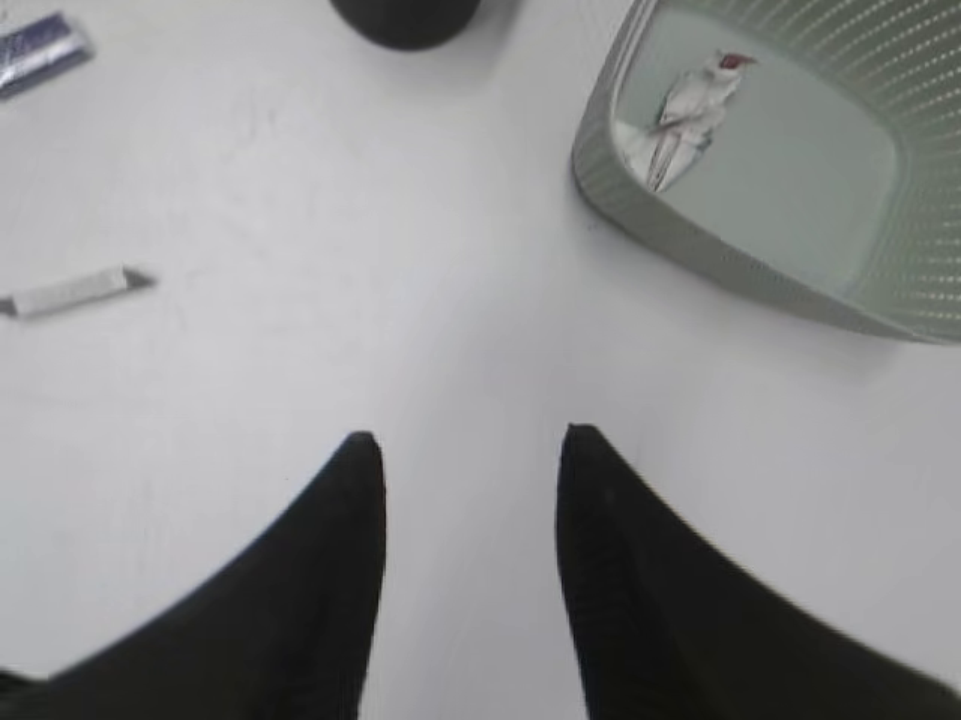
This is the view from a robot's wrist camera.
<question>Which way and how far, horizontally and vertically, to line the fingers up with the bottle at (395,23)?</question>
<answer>31 mm to the left, 62 mm up</answer>
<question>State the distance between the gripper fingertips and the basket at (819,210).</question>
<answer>around 345 mm</answer>
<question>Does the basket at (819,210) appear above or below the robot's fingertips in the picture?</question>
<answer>above</answer>
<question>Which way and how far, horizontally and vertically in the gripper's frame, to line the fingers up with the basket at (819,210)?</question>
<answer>190 mm to the right, 33 mm down</answer>
